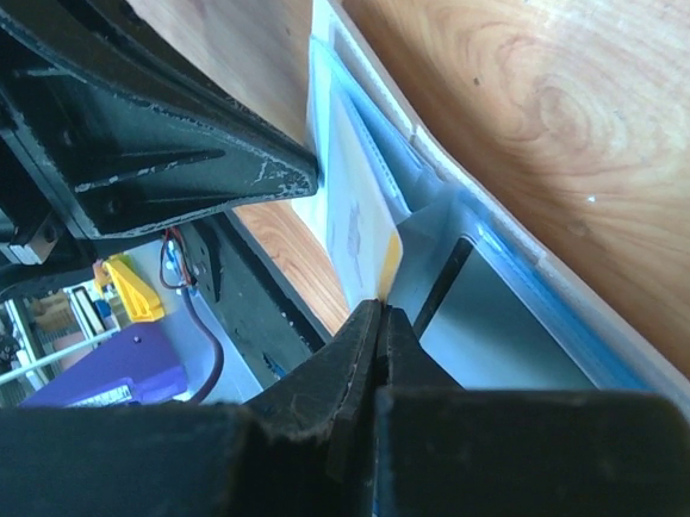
lens-to-spot at (155, 204) distance (centimetres):
19.8
nearer to lens (the spot at (241, 157) / the spot at (70, 67)):
spot at (70, 67)
the spot at (80, 323) distance from viewpoint (centimetres):
425.4
camera-to-spot at (645, 110) distance (centimetres):
8.9
